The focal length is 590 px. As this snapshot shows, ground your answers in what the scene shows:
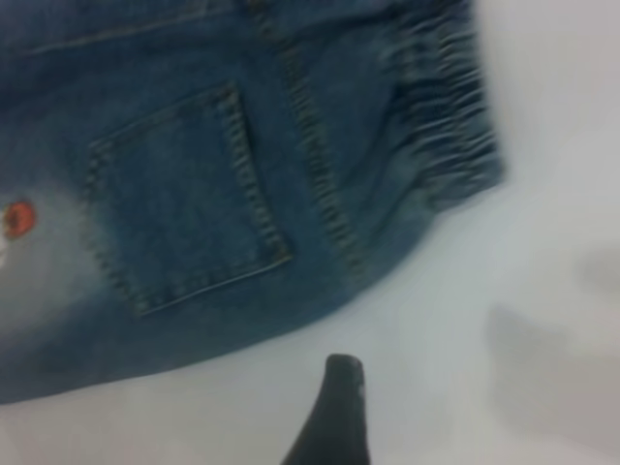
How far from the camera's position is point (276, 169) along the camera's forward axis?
34.4cm

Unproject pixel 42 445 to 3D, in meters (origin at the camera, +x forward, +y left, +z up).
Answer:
(0.397, 0.175, -0.139)

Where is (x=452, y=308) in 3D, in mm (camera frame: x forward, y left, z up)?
(304, -76, -36)

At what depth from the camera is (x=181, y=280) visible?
0.364 meters

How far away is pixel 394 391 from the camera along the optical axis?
12.27 inches

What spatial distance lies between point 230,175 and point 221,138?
0.025 metres

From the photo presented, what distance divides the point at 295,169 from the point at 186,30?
112mm

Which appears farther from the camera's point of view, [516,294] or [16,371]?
[16,371]

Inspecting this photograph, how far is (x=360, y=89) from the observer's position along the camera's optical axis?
33.0 centimetres

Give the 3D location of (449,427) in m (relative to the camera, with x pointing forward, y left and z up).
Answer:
(0.300, -0.073, -0.096)

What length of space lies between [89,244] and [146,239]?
45mm

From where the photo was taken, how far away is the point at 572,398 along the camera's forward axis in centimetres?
28.1

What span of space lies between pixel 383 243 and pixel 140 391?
18.0 centimetres

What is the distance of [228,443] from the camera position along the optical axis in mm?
346

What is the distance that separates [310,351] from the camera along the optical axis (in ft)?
1.083

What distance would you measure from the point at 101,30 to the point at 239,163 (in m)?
0.123

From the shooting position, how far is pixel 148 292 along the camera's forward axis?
37.3 cm

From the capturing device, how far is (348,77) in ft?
1.099

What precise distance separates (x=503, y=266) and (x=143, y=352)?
8.69 inches
